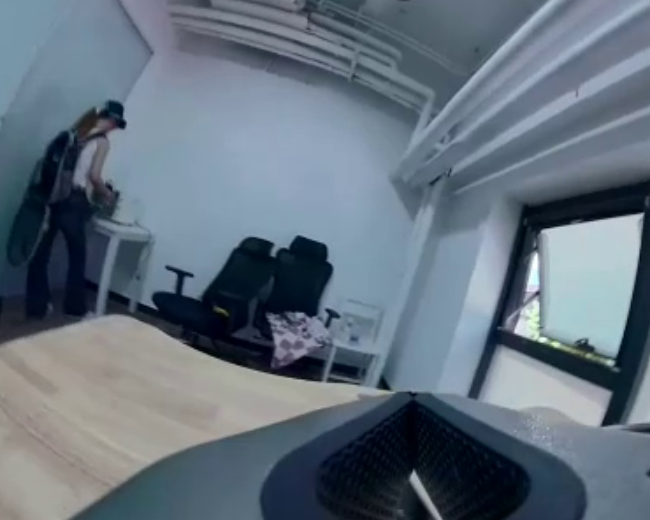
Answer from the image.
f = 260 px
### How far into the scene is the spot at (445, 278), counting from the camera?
About 179.3 centimetres.

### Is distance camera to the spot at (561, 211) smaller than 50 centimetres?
Nope.

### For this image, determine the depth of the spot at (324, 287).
About 244.2 centimetres.

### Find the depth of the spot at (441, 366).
About 147.5 centimetres.

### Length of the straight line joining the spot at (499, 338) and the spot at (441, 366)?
About 41.8 centimetres.

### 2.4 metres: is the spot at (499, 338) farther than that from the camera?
Nope.

